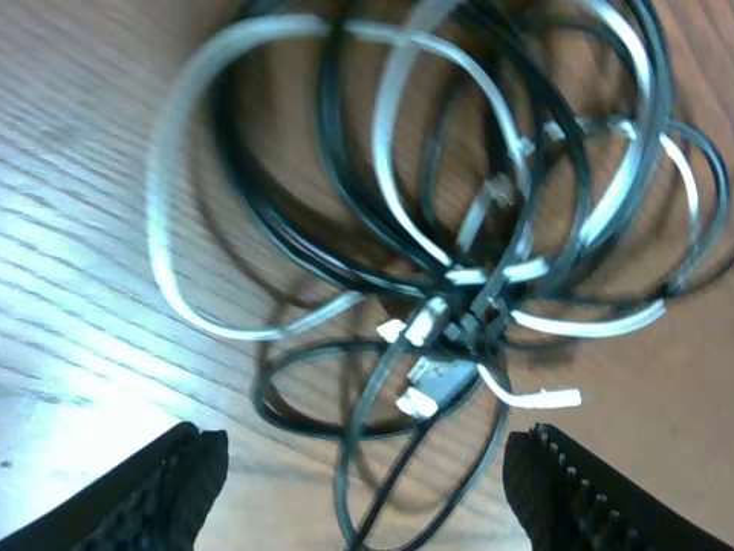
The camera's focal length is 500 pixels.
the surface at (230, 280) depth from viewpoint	16.2cm.
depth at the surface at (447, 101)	16.3cm.
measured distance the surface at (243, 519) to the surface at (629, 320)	18.8cm.
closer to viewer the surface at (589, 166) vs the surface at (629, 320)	The surface at (589, 166).
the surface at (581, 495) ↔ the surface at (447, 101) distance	12.7cm.
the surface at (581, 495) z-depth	7.3cm.
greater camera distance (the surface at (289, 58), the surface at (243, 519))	The surface at (243, 519).
